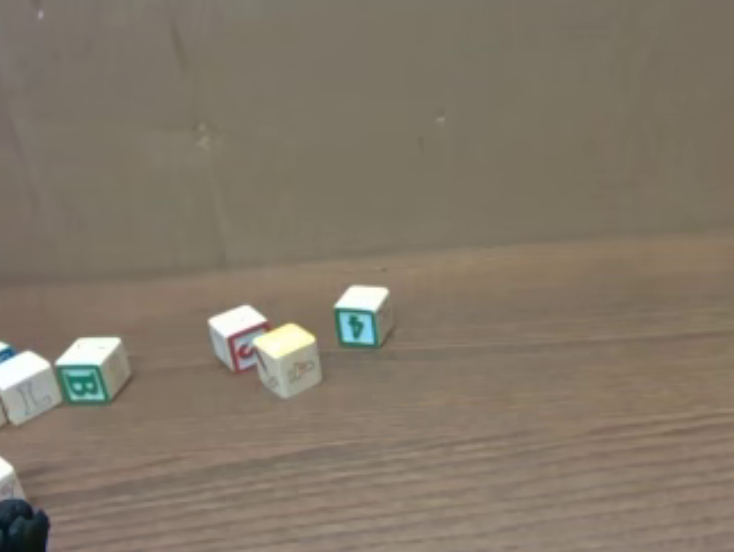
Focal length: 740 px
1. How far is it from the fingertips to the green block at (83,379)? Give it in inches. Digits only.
17
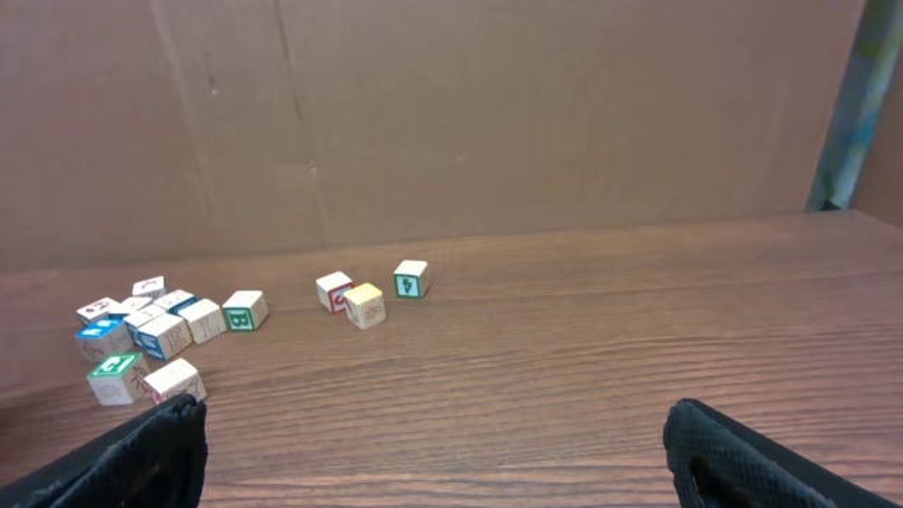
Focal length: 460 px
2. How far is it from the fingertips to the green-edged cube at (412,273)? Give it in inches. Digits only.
16
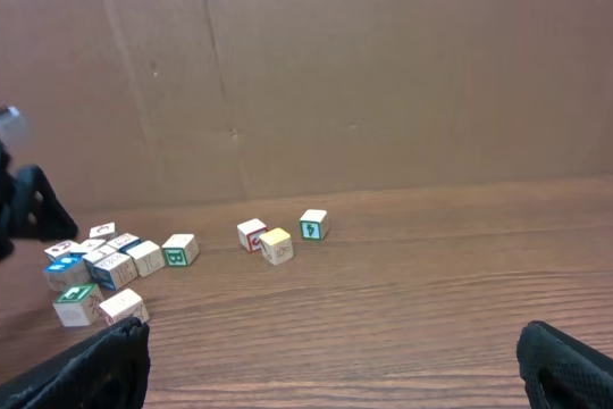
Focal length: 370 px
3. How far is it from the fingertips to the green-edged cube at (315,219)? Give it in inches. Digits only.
16
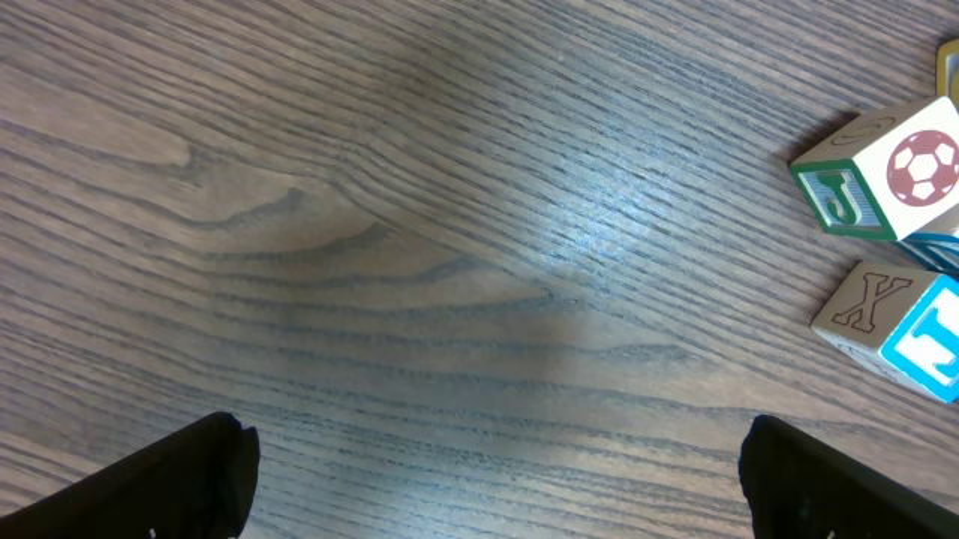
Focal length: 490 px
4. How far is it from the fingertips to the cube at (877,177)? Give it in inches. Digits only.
5
